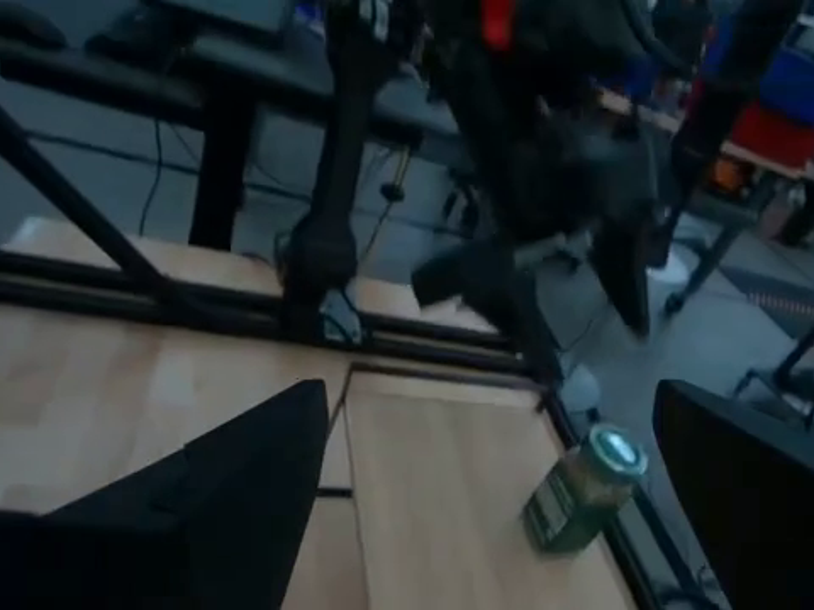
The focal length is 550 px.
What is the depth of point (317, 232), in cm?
64.1
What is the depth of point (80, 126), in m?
2.579
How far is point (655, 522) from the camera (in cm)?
178.7
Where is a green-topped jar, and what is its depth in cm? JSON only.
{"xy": [587, 488], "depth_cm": 37.8}
